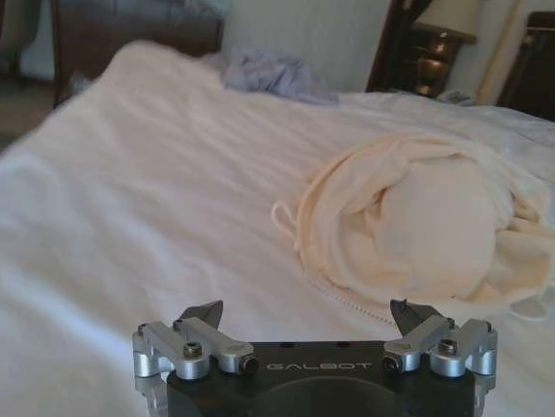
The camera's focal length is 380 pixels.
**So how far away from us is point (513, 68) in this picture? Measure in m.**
approx. 2.22 m

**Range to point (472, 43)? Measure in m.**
approx. 2.56 m

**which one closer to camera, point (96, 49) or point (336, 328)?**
point (336, 328)

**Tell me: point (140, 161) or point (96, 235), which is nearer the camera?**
point (96, 235)

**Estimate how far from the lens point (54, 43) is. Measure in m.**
approx. 2.74 m

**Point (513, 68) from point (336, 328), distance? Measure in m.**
approx. 2.53 m

